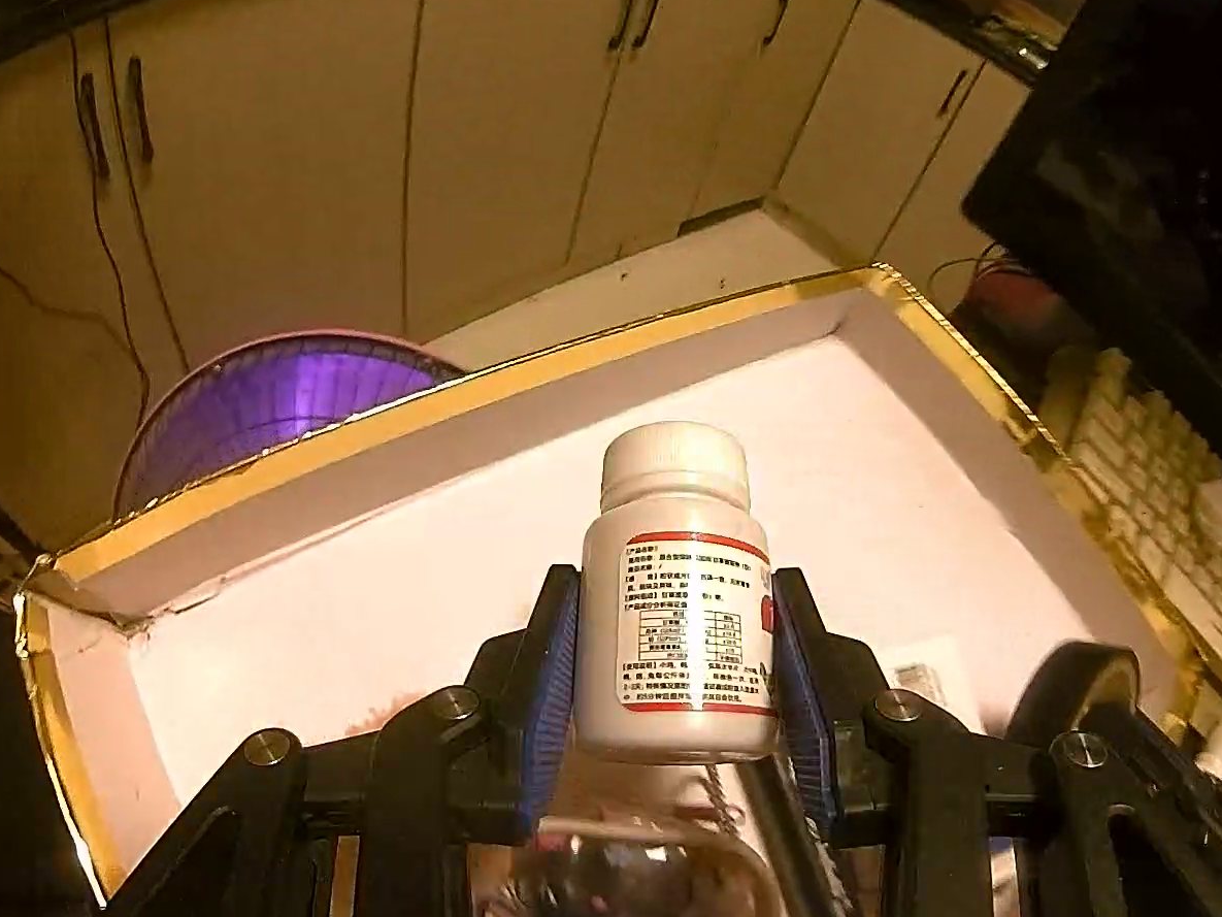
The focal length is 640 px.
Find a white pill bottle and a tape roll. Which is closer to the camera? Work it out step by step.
White pill bottle: pixel (681, 609), depth ≈ 9.8 cm
Tape roll: pixel (1083, 681), depth ≈ 13.3 cm
Compare the depths: 9.8 < 13.3
Closer: white pill bottle
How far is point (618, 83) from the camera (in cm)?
95.5
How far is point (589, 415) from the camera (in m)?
0.199
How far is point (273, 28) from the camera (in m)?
0.472
